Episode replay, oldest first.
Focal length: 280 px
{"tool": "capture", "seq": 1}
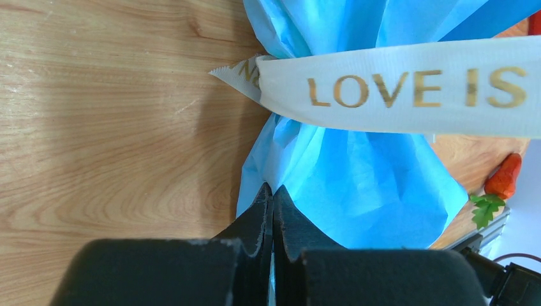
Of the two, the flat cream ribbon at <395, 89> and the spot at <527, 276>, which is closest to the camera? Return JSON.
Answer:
{"estimate": "flat cream ribbon at <395, 89>"}
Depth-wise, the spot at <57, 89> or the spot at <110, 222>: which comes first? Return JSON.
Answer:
{"estimate": "spot at <57, 89>"}
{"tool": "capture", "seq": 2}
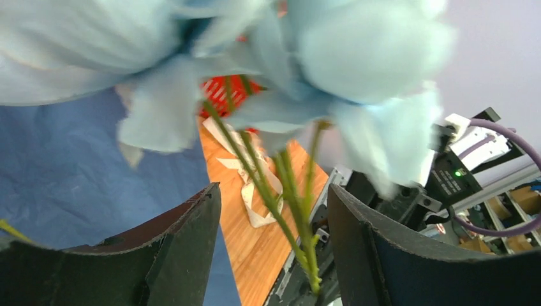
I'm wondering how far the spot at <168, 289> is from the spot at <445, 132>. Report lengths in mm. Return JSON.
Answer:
{"estimate_mm": 235}
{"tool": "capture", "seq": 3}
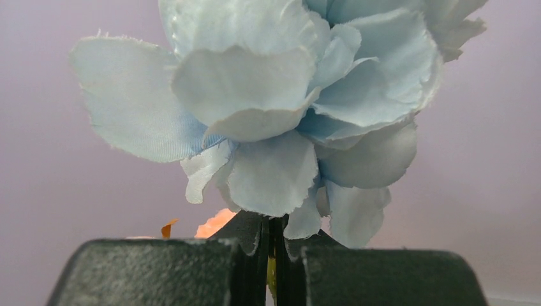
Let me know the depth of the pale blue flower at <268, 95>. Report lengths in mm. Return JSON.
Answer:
{"estimate_mm": 62}
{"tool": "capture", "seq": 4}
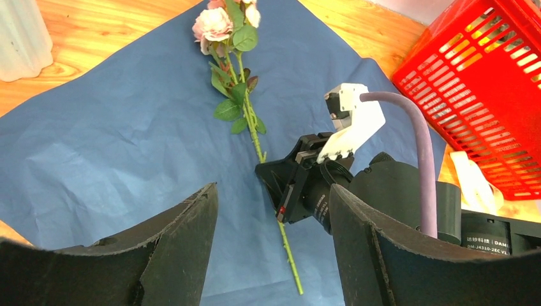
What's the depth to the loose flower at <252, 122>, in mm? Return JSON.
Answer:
{"estimate_mm": 389}
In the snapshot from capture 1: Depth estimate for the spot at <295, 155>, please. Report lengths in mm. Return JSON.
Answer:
{"estimate_mm": 135}
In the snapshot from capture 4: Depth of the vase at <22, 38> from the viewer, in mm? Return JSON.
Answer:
{"estimate_mm": 261}
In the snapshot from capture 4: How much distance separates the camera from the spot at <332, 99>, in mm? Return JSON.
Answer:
{"estimate_mm": 245}
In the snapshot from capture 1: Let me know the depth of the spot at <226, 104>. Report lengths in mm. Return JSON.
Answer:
{"estimate_mm": 153}
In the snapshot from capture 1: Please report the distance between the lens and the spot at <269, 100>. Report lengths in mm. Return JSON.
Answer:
{"estimate_mm": 123}
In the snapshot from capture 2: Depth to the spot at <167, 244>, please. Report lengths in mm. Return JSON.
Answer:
{"estimate_mm": 73}
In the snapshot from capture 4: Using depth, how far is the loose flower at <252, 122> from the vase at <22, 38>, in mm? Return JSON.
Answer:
{"estimate_mm": 254}
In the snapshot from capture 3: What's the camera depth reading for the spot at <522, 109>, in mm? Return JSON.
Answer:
{"estimate_mm": 421}
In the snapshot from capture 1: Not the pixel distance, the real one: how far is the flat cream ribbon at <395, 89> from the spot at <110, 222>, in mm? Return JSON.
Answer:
{"estimate_mm": 141}
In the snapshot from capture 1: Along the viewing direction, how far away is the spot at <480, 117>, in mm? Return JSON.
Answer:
{"estimate_mm": 87}
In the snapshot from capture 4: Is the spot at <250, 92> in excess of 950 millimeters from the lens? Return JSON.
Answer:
{"estimate": false}
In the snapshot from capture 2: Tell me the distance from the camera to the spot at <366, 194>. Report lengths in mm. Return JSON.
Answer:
{"estimate_mm": 240}
